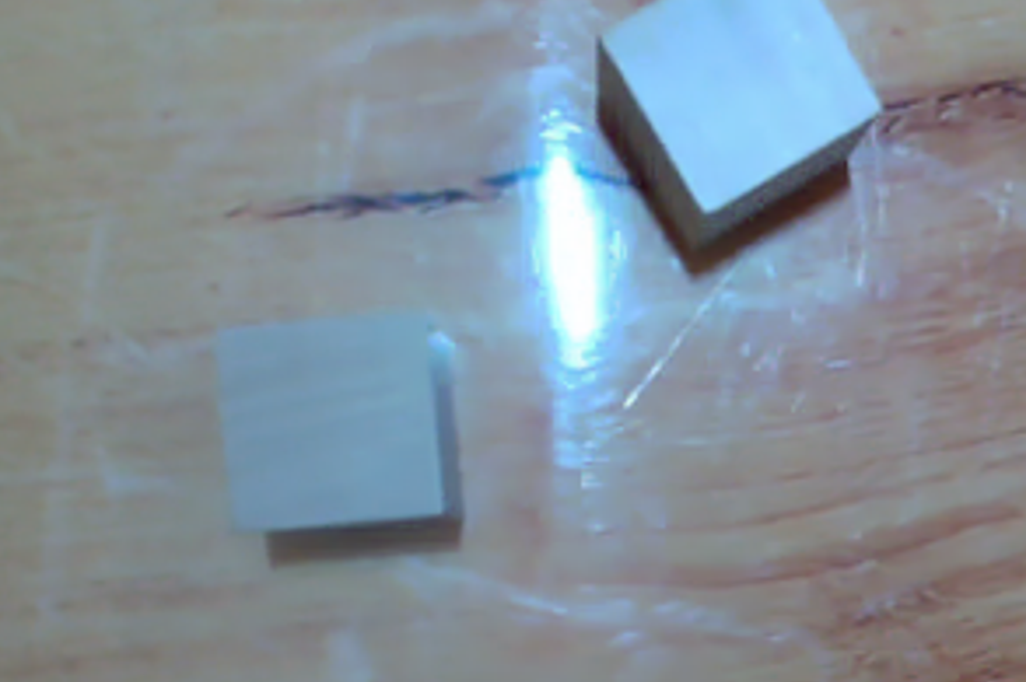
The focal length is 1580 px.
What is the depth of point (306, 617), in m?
0.250
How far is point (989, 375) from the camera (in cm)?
25.3
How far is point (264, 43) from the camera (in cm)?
25.0
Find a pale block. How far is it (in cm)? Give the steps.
Location: (330, 382)
Opposite edges: (221, 430), (449, 415)
Span in the image = √((449 − 221)² + (430 − 415)²) = 228 px
Actual span ≈ 3.2 cm
Depth = focal length × actual span ÷ span in the image = 1580 × 3.2 ÷ 228 = 22.2 cm
